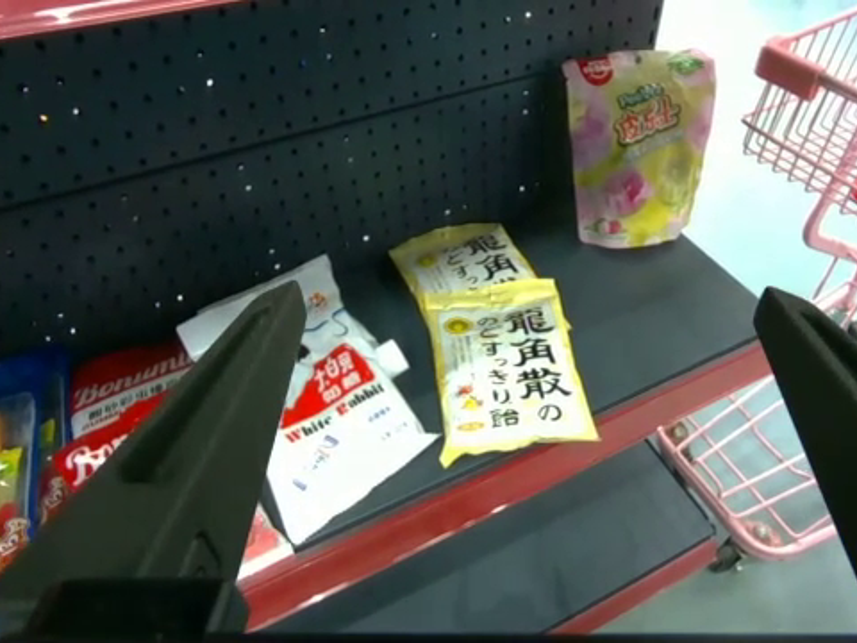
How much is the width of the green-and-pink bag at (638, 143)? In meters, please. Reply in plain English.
Measured across, the green-and-pink bag at (638, 143) comes to 0.149 meters.
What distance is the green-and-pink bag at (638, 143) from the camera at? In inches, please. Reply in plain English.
From the lens, the green-and-pink bag at (638, 143) is about 24.1 inches away.
